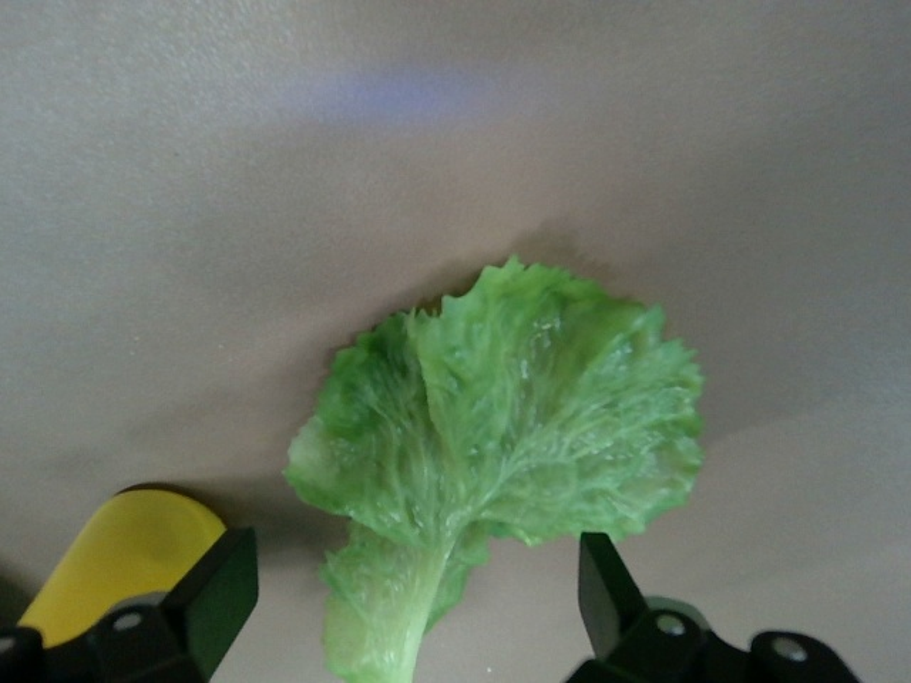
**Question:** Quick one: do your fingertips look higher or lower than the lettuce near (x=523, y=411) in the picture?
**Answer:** The fingertips are lower in the picture.

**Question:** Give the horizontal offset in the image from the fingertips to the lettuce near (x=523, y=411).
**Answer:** Best guess: 2.8 cm to the right.

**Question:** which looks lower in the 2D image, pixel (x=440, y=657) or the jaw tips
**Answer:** In the 2D image, pixel (x=440, y=657) appears lower than the jaw tips.

